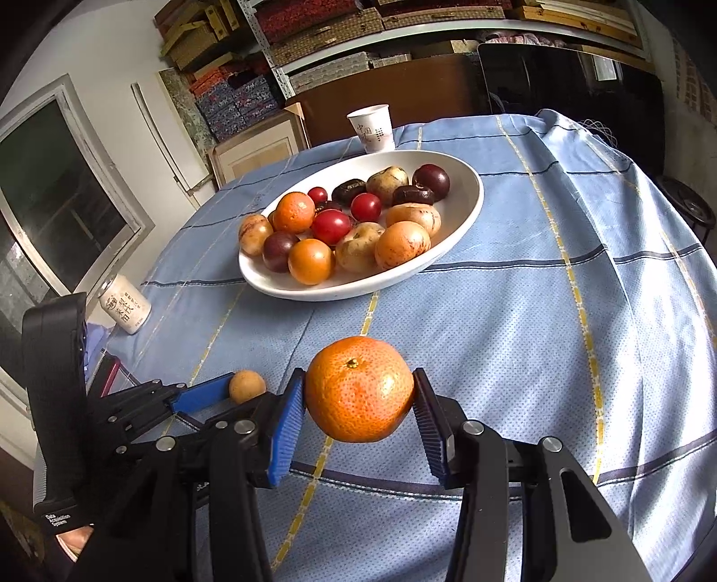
i need the depth for the orange mandarin near (359, 388)
=> ~10.1 centimeters
i need the depth for the surface at (218, 341)
=> ~24.4 centimeters
i need the depth for the drink can near (126, 305)
=> ~30.2 centimeters
i need the depth for the surface at (486, 309)
=> ~17.6 centimeters
i need the depth for the surface at (368, 374)
=> ~10.4 centimeters
i need the depth for the surface at (430, 532)
=> ~10.0 centimeters
Say which is more distant from the camera: the surface at (301, 112) or the surface at (595, 292).
=> the surface at (301, 112)
Tell me the distance from the viewpoint to the surface at (417, 279).
=> ~21.5 centimeters
